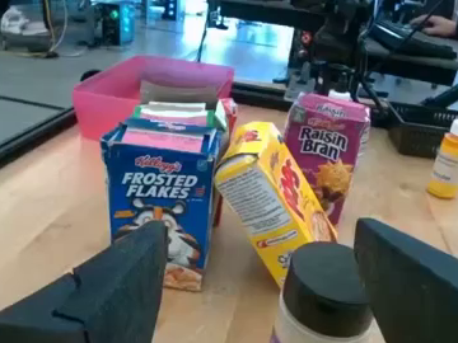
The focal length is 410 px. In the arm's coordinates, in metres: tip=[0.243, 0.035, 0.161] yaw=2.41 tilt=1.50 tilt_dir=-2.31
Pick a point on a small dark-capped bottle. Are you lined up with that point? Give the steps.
Small dark-capped bottle: at (319, 309)
Spot straight below the gripper: below the image
Offset right in the image ~ 0.040 m
Offset up in the image ~ 0.044 m
Image right, in the arm's axes = (cos(yaw), sin(yaw)) = (cos(2.41), sin(2.41)) = (-0.744, 0.668)
Image up, in the arm's axes = (-sin(yaw), cos(yaw)) = (-0.668, -0.744)
Move = offset right * image right + offset up * image up = 0.040 * (-0.744, 0.668) + 0.044 * (-0.668, -0.744) = (-0.059, -0.006) m
Target = tip + move = (0.243, 0.035) + (-0.059, -0.006) = (0.184, 0.029) m
Length of the move = sqrt((-0.059)**2 + (-0.006)**2) = 0.059 m
Lined up (within 0.02 m)? 0.059 >= 0.02, so no
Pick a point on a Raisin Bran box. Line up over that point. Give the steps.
Raisin Bran box: at (331, 158)
Spot straight below the gripper: below the image
Offset right in the image ~ 0.107 m
Offset up in the image ~ 0.273 m
Image right, in the arm's axes = (cos(yaw), sin(yaw)) = (cos(2.41), sin(2.41)) = (-0.744, 0.668)
Image up, in the arm's axes = (-sin(yaw), cos(yaw)) = (-0.668, -0.744)
Move = offset right * image right + offset up * image up = 0.107 * (-0.744, 0.668) + 0.273 * (-0.668, -0.744) = (-0.262, -0.132) m
Target = tip + move = (0.243, 0.035) + (-0.262, -0.132) = (-0.019, -0.097) m
Length of the move = sqrt((-0.262)**2 + (-0.132)**2) = 0.293 m
Lined up before the move (within 0.02 m)? 0.293 >= 0.02, so no
